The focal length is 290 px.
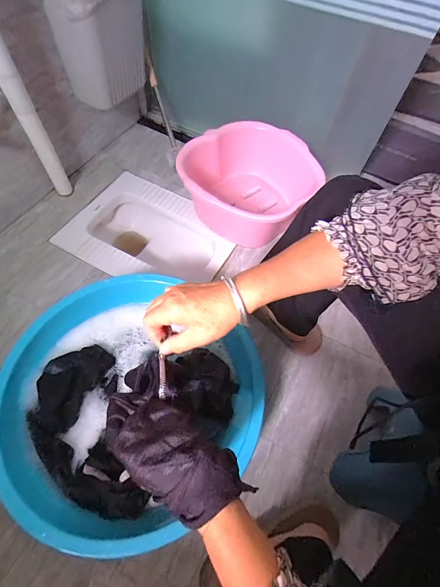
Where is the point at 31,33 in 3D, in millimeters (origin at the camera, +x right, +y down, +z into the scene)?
(-464, -642, 728)

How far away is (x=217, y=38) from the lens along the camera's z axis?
1.045 metres

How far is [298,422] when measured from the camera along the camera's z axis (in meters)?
0.665

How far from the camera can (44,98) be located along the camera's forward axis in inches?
33.17

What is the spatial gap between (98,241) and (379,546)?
999 mm

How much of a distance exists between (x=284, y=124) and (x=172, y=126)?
0.635m

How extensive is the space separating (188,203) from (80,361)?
617 mm

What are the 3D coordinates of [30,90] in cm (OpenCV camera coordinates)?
(-52.3, -56.0, 81.5)

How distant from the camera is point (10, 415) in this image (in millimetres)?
533

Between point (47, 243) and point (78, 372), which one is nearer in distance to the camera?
point (78, 372)

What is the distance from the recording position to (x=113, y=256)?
87.3 centimetres

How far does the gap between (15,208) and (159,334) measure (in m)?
0.856

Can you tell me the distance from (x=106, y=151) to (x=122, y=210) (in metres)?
0.381

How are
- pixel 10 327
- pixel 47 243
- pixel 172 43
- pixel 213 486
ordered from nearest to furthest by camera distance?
1. pixel 213 486
2. pixel 10 327
3. pixel 47 243
4. pixel 172 43

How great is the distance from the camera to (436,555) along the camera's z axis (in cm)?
33.6

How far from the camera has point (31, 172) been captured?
2.877ft

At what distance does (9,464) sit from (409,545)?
1.929ft

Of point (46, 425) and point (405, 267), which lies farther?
point (46, 425)

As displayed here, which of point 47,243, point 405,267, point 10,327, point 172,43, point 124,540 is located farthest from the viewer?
point 172,43

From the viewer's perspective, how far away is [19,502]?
0.439m

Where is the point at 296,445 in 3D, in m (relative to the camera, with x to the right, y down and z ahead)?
(0.170, 0.339, 0.641)

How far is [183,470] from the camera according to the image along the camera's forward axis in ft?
0.788

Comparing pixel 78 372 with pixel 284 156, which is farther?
pixel 284 156
